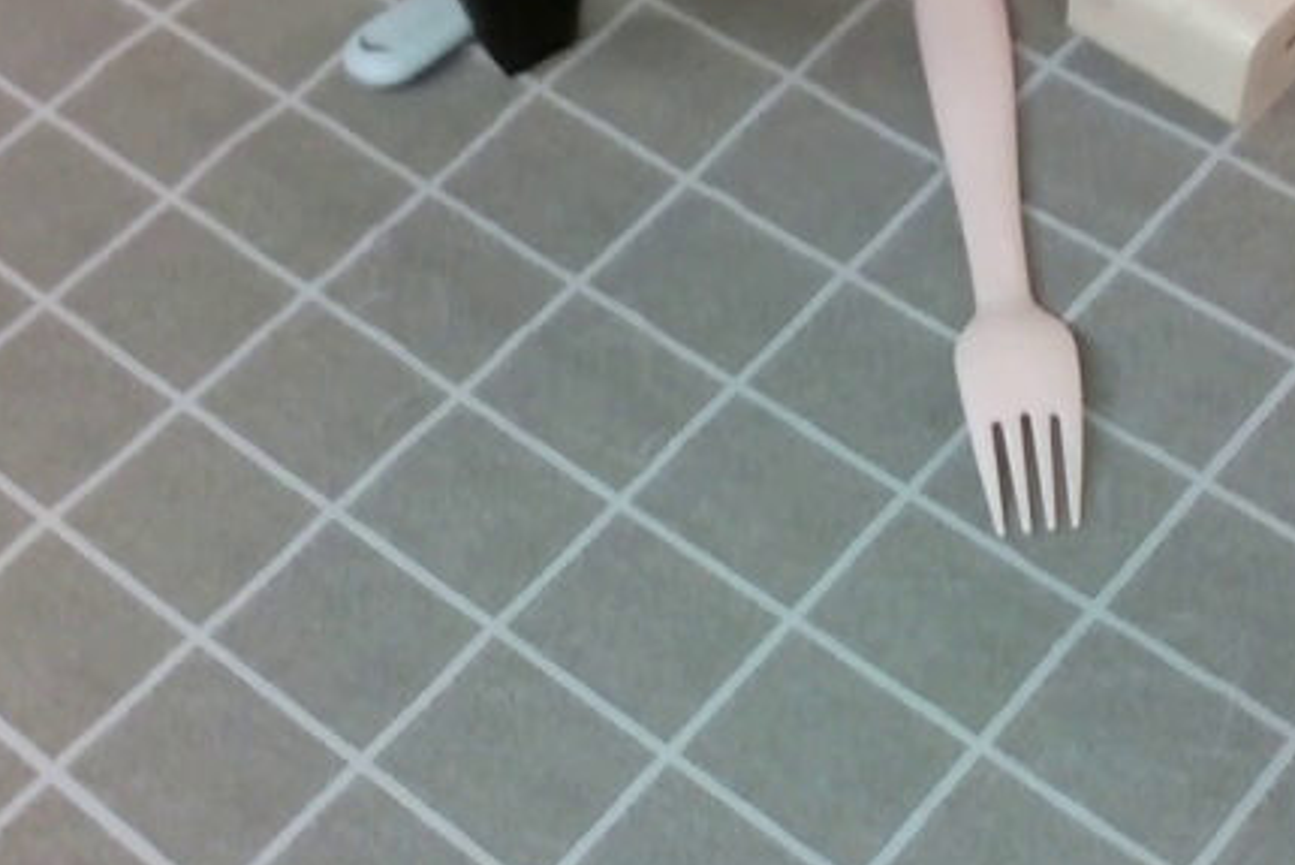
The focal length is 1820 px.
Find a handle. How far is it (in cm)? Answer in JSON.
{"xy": [962, 1], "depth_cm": 44.8}
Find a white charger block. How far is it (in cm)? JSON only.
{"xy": [1224, 16], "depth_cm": 42.1}
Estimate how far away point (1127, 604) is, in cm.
38.1
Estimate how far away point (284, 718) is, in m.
0.379
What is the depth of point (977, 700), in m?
0.373
